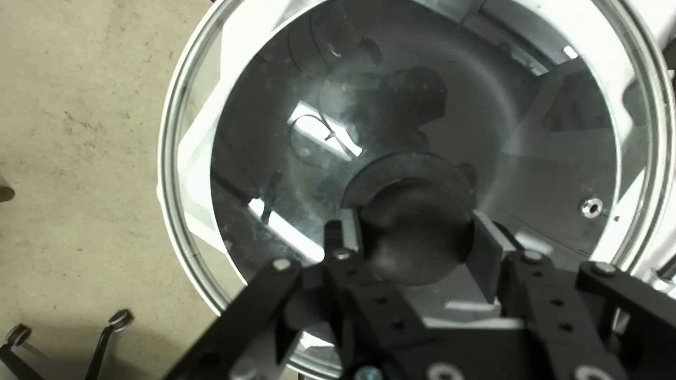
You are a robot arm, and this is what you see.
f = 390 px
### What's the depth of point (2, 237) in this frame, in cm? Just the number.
138.8

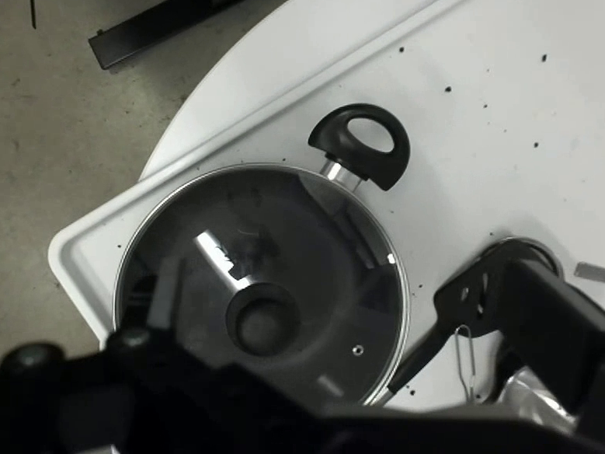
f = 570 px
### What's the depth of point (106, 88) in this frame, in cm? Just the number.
132.7

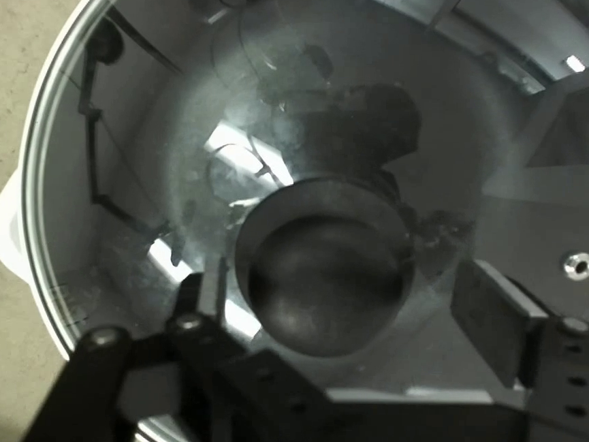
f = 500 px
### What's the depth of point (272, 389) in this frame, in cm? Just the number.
9.0

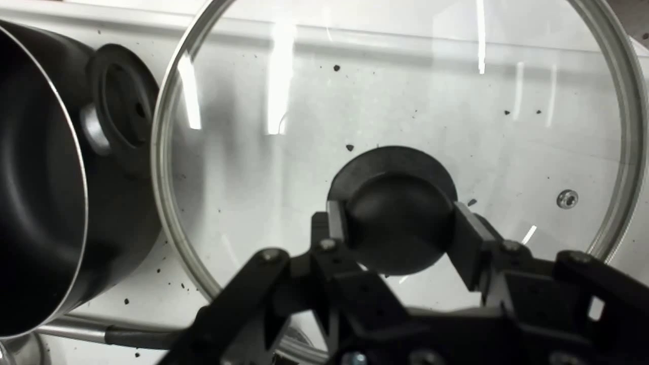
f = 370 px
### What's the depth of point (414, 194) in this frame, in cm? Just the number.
15.9

